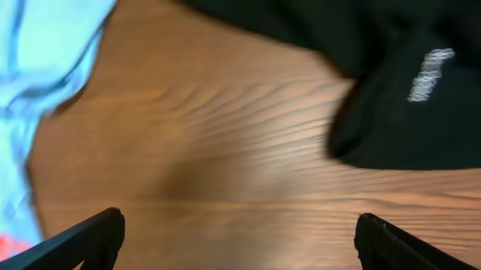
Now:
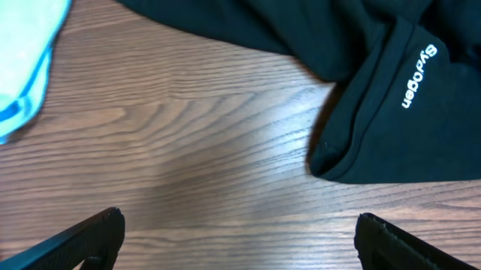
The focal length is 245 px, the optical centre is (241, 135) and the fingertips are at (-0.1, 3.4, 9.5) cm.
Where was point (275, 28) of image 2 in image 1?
[307, 26]
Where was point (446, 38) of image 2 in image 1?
[454, 45]
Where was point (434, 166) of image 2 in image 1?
[439, 156]
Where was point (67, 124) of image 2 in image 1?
[110, 99]
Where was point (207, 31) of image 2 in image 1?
[244, 26]
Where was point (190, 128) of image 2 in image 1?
[222, 111]
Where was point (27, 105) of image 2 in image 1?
[76, 80]
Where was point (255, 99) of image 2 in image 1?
[283, 89]
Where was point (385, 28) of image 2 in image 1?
[402, 34]
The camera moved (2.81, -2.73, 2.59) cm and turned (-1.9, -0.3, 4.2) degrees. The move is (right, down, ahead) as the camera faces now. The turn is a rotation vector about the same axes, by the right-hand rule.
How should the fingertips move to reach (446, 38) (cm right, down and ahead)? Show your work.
In image 1: (454, 45)
Lens distortion: small
Corrected for the turn = (454, 45) rotated by (1.9, 0.3, -4.2) degrees = (452, 19)
Disparity in y = 19 - 38 = -19 px
Pixels from centre = 19 - 135 = -116 px
Depth = (focal length * move down - pixels from centre * move ahead) / disparity = (245 * (-2.73) - (-116) * 2.59) / (-19) = (-668.85 - (-300.44)) / (-19) = -368.41 / (-19) = 19.4 cm
Right of the camera ~ 16.5 cm
Down from the camera ~ -7.8 cm
From the fingertips = (right, down, depth) - fingertips = (16.5, -7.8, 19.4) - (-0.1, 3.4, 9.5) = (16.6, -11.2, 9.9) cm
Between the fingers? no
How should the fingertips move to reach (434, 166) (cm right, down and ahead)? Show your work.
In image 1: (439, 156)
Lens distortion: small
Corrected for the turn = (439, 156) rotated by (1.9, 0.3, -4.2) degrees = (442, 133)
Disparity in y = 133 - 166 = -33 px
Pixels from centre = 133 - 135 = -2 px
Depth = (focal length * move down - pixels from centre * move ahead) / disparity = (245 * (-2.73) - (-2) * 2.59) / (-33) = (-668.85 - (-5.18)) / (-33) = -663.67 / (-33) = 20.1 cm
Right of the camera ~ 16.0 cm
Down from the camera ~ 2.5 cm
From the fingertips = (right, down, depth) - fingertips = (16.0, 2.5, 20.1) - (-0.1, 3.4, 9.5) = (16.1, -0.9, 10.6) cm
Between the fingers? no
